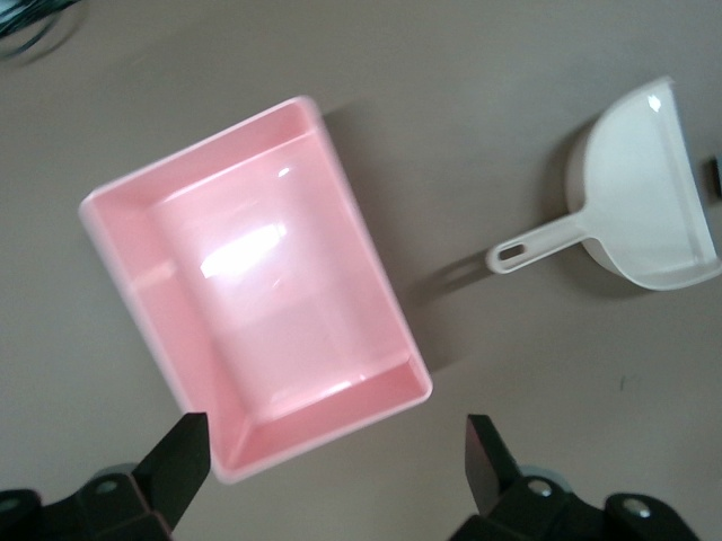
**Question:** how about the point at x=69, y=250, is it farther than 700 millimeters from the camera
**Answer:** No

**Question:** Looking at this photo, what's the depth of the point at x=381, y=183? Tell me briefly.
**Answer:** About 519 millimeters.

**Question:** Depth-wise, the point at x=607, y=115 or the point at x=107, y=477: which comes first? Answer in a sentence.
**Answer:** The point at x=107, y=477 is nearer the lens.

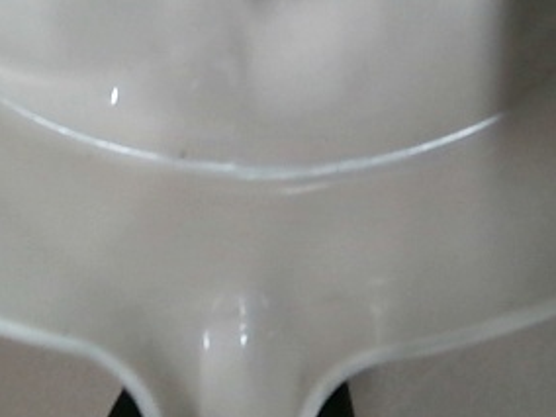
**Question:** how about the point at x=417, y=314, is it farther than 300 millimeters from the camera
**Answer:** No

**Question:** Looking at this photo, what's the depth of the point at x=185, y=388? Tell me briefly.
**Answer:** About 144 millimeters.

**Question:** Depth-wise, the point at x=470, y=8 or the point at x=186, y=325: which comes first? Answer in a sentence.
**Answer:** The point at x=186, y=325 is nearer the lens.

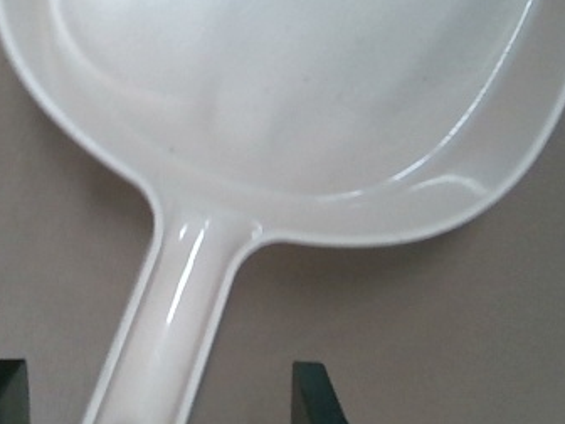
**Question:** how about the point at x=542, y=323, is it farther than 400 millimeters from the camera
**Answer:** No

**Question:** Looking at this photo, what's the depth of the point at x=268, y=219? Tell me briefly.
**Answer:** About 240 millimeters.

